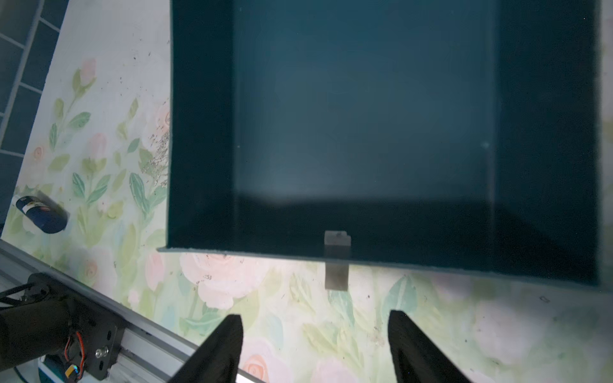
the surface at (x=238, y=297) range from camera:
0.24 m
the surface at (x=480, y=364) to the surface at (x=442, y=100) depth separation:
0.03 m
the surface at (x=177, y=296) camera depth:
0.26 m
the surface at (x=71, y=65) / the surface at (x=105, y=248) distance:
0.32 m
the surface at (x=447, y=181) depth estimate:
0.15 m
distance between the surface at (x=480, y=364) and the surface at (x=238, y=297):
0.22 m
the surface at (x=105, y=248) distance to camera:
0.30 m
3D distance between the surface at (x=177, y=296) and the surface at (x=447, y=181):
0.30 m
